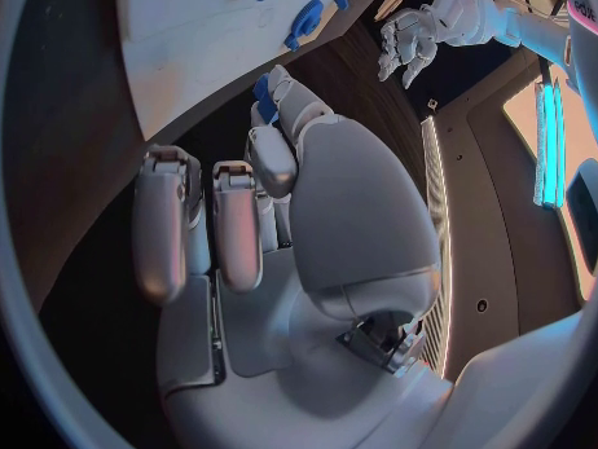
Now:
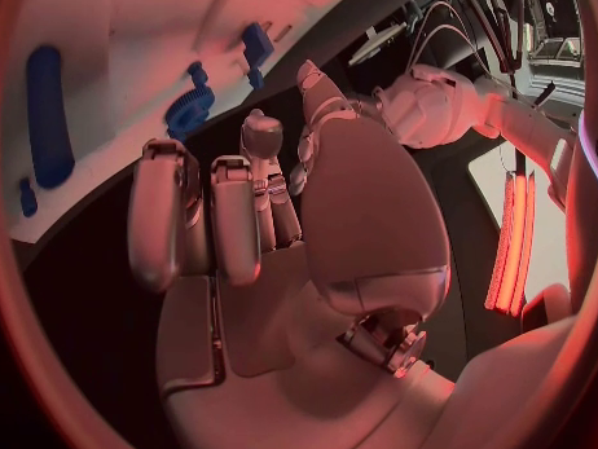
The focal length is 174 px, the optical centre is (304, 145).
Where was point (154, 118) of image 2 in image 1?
[288, 18]
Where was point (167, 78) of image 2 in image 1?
out of view
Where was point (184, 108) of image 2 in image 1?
[310, 12]
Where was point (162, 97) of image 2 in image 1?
out of view
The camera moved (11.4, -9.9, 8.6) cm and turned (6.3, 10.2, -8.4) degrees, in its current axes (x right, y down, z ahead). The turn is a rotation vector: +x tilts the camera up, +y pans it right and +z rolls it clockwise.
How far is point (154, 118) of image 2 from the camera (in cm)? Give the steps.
Match in image 1: (288, 18)
Lens distortion: too large to triangulate
Depth ≈ 14.2 cm
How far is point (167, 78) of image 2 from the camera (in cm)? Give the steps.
Match in image 1: out of view, so can't triangulate
Depth ≈ 11.3 cm
